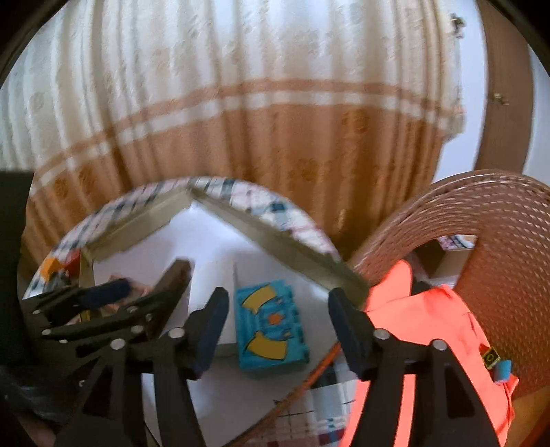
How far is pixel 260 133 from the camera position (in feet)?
1.398

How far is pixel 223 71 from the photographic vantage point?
36.0 cm

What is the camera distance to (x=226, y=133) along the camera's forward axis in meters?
0.397

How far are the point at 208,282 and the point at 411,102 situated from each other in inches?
22.86

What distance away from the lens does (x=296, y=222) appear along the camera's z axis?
27.3cm

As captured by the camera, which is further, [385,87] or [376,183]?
[376,183]

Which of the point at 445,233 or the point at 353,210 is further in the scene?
the point at 353,210

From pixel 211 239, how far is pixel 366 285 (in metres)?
0.189

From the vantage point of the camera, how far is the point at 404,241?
284mm

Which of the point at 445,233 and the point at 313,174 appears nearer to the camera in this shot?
the point at 445,233

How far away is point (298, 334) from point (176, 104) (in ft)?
1.554

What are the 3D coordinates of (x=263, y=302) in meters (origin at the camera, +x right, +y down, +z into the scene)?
(-0.010, 0.046, 0.143)

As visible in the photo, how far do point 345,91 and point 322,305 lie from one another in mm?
542

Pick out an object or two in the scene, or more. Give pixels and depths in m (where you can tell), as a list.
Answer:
- wicker chair [481,220]
- tray [275,240]: 0.198 m

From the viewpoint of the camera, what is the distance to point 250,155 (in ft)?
1.537

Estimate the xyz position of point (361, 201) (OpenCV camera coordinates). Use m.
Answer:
(0.261, -0.109, 0.612)

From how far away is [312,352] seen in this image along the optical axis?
139 mm

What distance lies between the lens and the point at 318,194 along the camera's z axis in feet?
1.978
